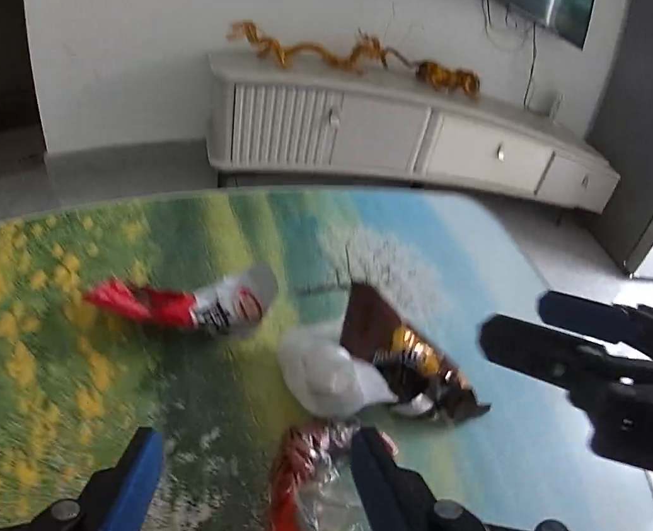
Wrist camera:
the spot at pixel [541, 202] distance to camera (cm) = 175
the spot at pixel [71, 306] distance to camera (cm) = 21
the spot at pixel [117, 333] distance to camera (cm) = 21
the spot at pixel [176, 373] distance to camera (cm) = 19
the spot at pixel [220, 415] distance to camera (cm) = 18
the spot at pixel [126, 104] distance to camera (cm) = 108
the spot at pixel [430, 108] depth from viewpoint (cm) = 108
